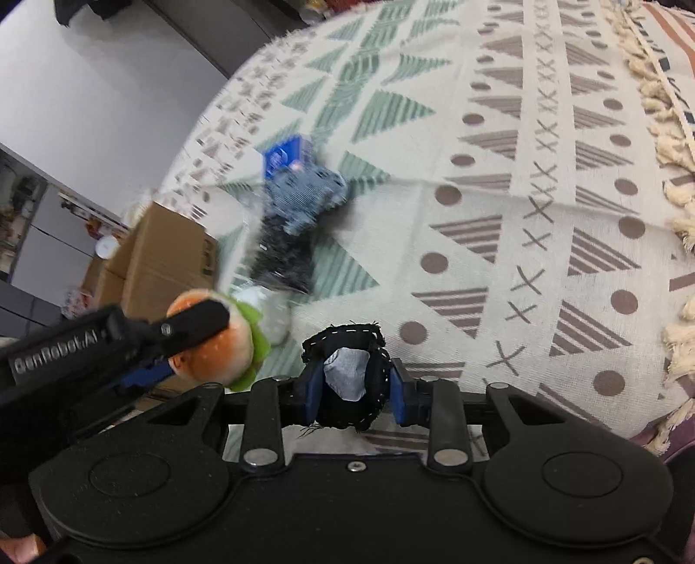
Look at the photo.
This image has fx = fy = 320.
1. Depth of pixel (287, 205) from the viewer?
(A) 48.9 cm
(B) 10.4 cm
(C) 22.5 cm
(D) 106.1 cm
(C) 22.5 cm
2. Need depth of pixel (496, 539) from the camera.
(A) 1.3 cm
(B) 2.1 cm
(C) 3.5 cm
(C) 3.5 cm
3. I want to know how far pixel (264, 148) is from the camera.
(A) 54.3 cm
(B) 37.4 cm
(B) 37.4 cm
